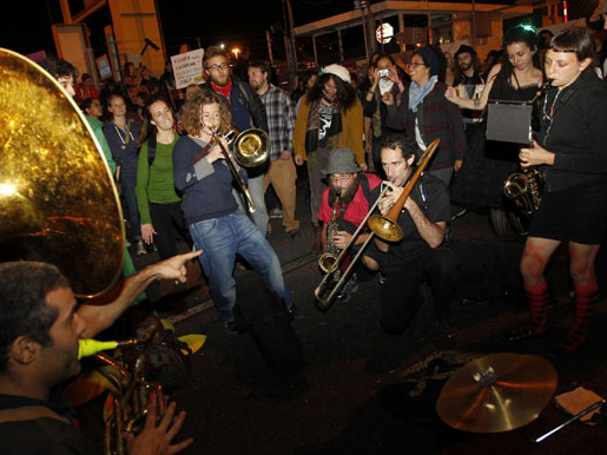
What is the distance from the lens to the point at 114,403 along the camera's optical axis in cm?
208

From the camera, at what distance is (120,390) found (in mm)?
2167

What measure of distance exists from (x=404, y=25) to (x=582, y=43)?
1670 cm

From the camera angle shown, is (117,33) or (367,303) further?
(117,33)

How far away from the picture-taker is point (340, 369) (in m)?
3.44

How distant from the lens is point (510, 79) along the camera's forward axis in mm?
4375

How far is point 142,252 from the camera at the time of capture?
6607mm

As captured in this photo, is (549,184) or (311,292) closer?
(549,184)

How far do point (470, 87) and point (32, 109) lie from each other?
18.5 ft

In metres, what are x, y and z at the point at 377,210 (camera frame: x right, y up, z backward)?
(0.68, 0.16, -4.12)

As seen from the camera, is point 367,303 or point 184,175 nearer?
point 184,175

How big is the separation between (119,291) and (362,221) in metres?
2.32

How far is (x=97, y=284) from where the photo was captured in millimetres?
1979

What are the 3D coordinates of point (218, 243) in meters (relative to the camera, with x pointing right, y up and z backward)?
(-0.73, -0.14, -3.78)

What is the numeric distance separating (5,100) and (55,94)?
35 cm

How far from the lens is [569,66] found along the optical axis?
9.34 feet

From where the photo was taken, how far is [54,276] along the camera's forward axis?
60.7 inches

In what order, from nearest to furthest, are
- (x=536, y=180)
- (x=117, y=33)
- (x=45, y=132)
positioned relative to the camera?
1. (x=45, y=132)
2. (x=536, y=180)
3. (x=117, y=33)

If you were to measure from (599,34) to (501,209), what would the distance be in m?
4.08

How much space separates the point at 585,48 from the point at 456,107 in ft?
7.37

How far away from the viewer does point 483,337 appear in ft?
11.8

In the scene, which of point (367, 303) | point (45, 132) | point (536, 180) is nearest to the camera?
point (45, 132)

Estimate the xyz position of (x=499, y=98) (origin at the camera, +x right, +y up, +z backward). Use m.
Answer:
(1.94, 1.28, -4.48)
